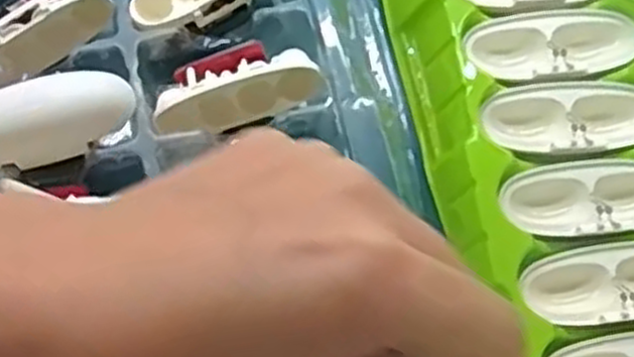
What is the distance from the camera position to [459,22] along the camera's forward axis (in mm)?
315

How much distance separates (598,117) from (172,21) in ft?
0.552

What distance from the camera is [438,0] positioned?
1.037 ft

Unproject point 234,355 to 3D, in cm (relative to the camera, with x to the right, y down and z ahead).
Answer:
(-1.7, 3.6, 15.8)

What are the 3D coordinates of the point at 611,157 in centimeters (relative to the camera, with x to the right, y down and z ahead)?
(10.6, -0.7, 30.6)

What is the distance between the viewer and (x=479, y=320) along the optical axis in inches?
6.69

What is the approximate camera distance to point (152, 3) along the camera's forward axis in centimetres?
31.4

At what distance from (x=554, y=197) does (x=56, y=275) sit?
20.0cm

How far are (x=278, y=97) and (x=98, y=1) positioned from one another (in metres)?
0.079

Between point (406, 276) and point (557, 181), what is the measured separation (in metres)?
0.160

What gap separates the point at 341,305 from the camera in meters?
0.156

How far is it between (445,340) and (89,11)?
204mm

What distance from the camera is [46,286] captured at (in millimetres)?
160

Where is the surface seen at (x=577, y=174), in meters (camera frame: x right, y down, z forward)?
(0.093, -0.001, 0.301)

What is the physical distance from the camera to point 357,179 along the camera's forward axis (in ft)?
0.557

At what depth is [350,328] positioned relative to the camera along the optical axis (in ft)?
0.522

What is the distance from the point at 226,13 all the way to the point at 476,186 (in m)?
0.118

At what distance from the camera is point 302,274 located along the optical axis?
0.155m
